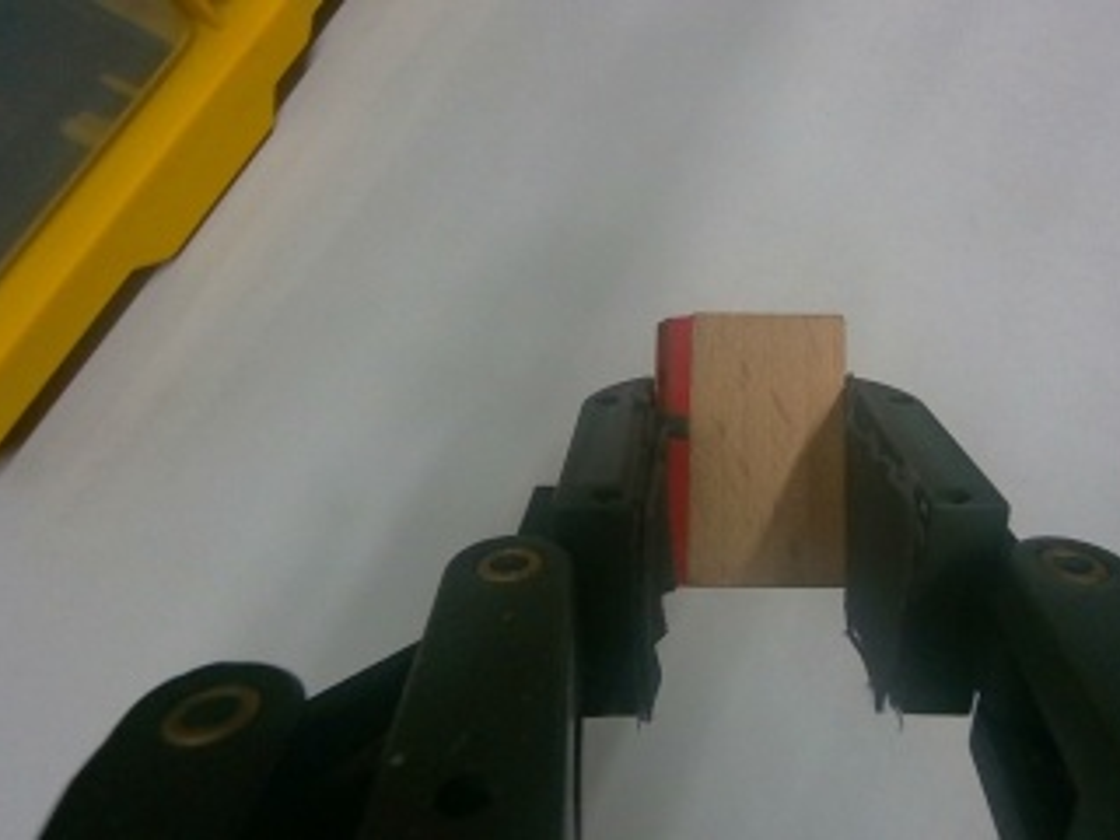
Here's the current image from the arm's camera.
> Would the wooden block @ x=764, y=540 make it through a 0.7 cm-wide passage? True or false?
False
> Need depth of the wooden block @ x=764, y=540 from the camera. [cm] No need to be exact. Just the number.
9
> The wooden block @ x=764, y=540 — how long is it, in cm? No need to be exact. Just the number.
3
